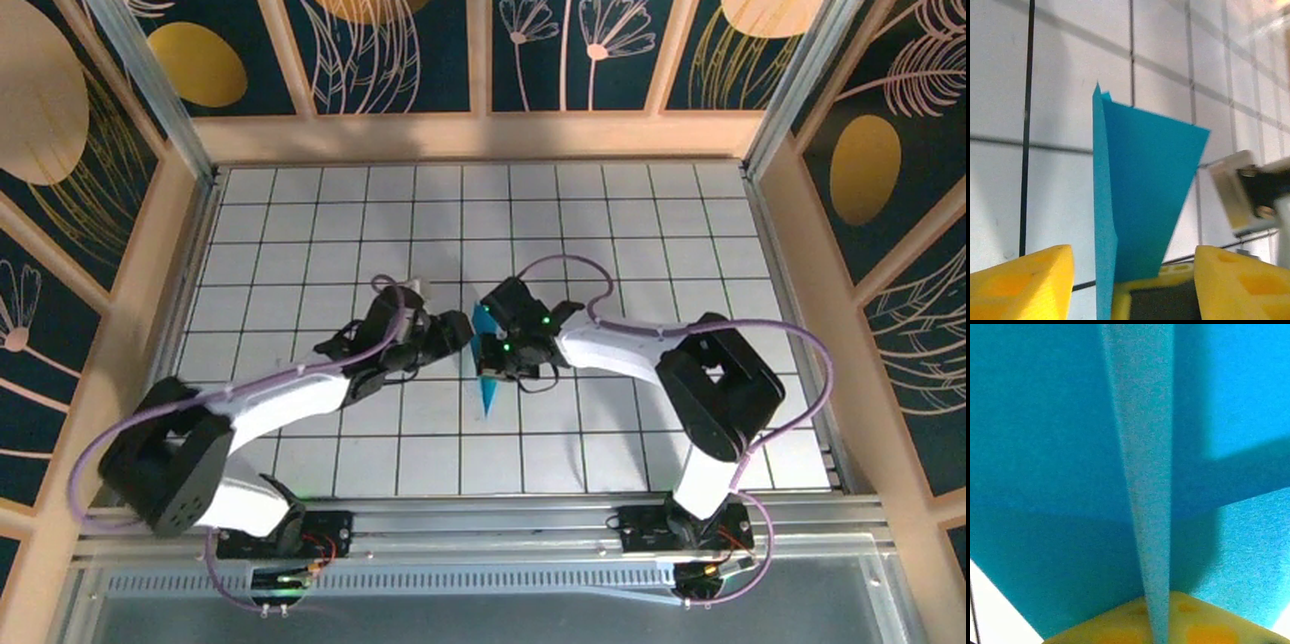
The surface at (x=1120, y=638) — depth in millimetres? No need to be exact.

70

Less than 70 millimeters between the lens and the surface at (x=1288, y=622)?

nope

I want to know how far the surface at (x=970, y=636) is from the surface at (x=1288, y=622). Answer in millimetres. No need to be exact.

200

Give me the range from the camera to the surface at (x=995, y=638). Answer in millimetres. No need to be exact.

201

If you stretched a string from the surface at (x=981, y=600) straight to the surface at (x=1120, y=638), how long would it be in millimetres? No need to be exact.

158

